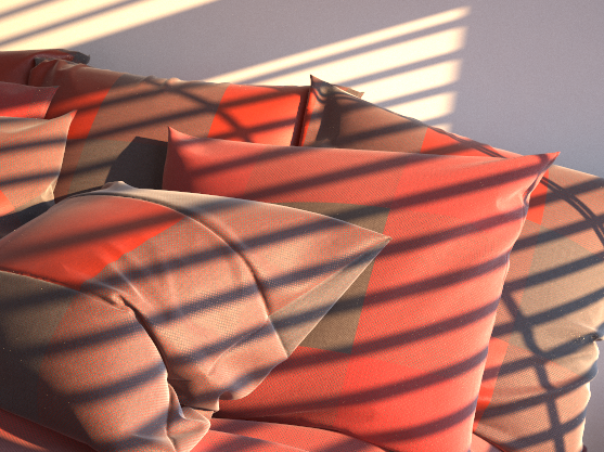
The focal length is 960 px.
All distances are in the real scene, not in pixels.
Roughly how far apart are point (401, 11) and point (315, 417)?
3.58 ft

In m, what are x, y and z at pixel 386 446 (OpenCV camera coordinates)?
(0.13, 0.33, 1.43)

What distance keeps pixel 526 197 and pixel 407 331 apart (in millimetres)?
382

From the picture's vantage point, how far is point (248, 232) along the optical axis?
1.46 meters

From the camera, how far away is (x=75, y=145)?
2020 mm

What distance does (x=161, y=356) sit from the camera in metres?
1.34

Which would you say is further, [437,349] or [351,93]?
[351,93]

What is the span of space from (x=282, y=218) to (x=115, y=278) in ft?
0.98

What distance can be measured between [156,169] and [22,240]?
52 cm

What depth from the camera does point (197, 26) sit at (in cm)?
234

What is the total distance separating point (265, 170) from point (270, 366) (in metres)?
0.43

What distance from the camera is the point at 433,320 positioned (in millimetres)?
1502

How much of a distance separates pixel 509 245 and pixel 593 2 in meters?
0.74

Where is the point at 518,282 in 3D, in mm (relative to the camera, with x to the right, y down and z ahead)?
(393, 103, 1755)

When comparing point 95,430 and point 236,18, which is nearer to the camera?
point 95,430

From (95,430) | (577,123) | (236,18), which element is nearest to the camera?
(95,430)

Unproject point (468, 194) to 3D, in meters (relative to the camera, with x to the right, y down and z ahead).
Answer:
(0.28, -0.05, 1.62)

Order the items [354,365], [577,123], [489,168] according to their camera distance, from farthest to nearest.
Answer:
[577,123] → [489,168] → [354,365]

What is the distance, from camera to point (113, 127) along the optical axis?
2021 millimetres

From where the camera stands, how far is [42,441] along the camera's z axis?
1.27 meters

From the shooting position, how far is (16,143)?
73.8 inches

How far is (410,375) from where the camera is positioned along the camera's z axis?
1456mm

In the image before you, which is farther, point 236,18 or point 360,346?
point 236,18
